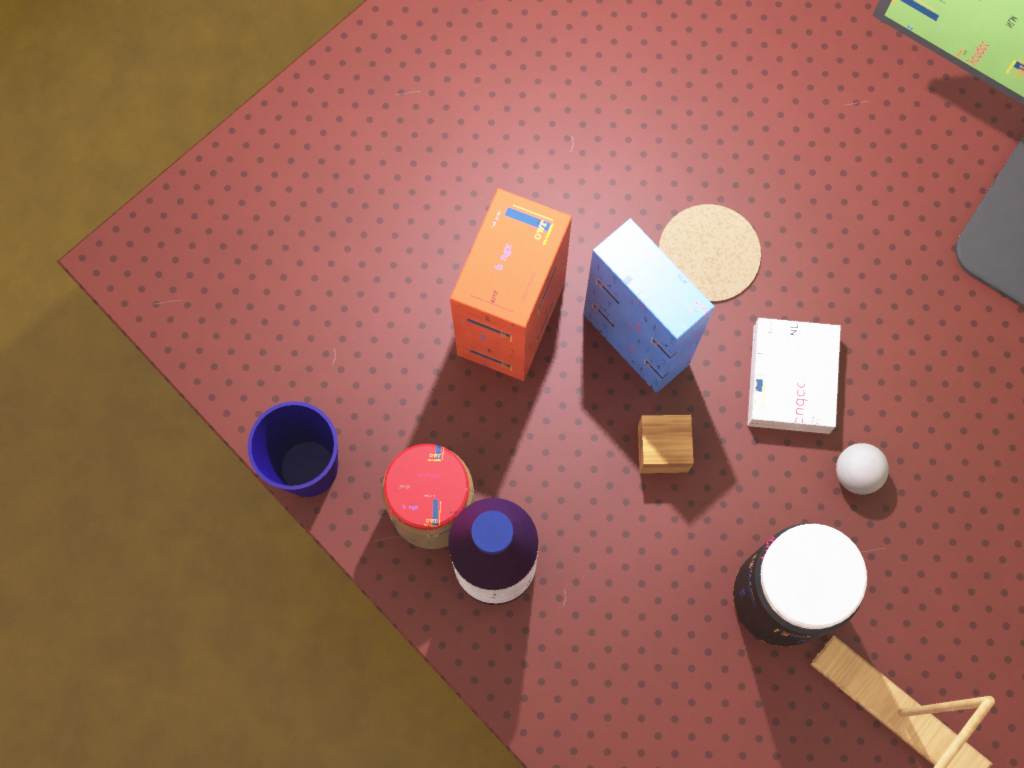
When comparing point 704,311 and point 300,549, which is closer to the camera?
point 704,311

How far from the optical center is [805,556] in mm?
1129

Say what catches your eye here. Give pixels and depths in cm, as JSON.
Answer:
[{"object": "bottle", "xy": [494, 550], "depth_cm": 109.0}, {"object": "cup", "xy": [295, 448], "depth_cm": 129.3}]

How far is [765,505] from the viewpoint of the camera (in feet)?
4.21

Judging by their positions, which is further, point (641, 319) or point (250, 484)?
point (250, 484)

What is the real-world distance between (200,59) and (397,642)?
0.90 m

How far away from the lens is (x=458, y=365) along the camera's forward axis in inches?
51.75

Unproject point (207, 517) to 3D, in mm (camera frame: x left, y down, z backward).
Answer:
(412, 181, -2054)

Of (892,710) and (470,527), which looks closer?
(470,527)

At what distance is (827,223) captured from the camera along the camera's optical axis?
134.6cm

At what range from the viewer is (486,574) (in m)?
1.13

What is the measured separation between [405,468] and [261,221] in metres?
0.30

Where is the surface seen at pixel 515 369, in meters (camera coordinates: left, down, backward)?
(-0.003, -0.012, -1.283)

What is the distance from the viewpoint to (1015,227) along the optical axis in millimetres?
1334

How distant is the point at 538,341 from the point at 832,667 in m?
0.36

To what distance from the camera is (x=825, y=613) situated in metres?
1.12

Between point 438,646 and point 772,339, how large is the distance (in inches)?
15.03

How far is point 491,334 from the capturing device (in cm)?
120.7
